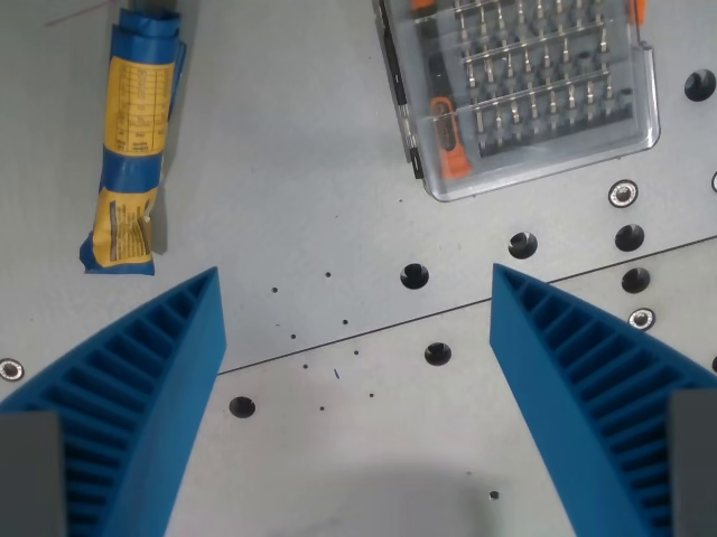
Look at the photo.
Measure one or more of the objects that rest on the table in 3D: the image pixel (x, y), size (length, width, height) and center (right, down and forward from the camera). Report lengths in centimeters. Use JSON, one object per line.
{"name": "blue and yellow package", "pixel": [147, 53], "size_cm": [15.0, 3.7, 3.6], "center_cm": [-12.3, -6.7, 38.1]}

